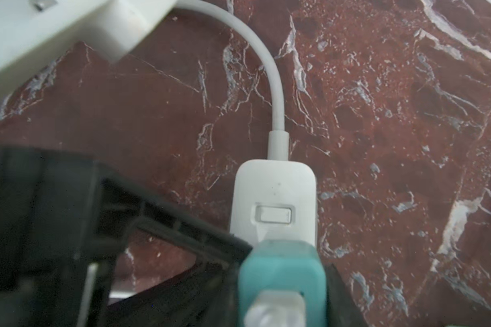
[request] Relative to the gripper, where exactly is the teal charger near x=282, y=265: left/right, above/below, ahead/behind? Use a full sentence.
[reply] Relative to the jaws and in their own frame, the teal charger near x=282, y=265 is 0.0 centimeters to the right, 1.8 centimeters up and 0.9 centimeters back.
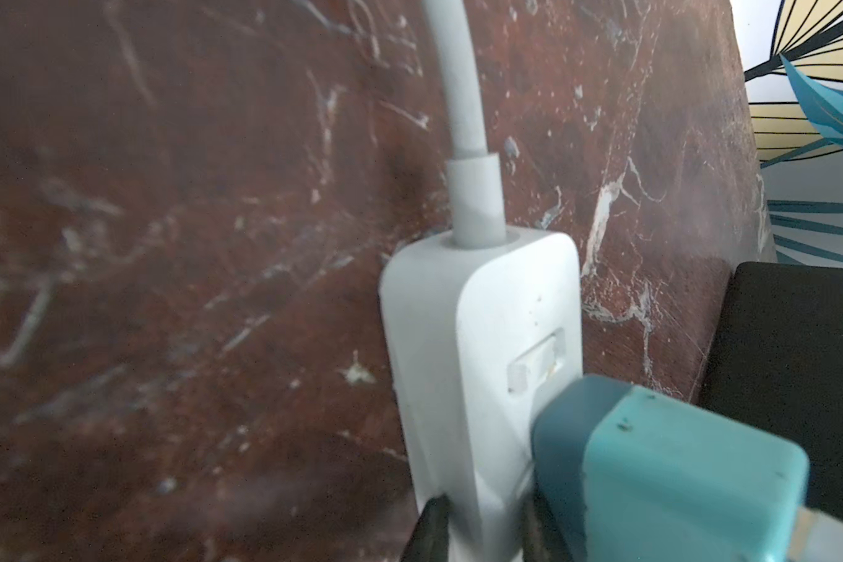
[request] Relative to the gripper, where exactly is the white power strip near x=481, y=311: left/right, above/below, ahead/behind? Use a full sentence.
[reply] Relative to the jaws and in their own frame, the white power strip near x=481, y=311 is 0.0 centimeters to the left, 4.9 centimeters up and 0.2 centimeters forward.
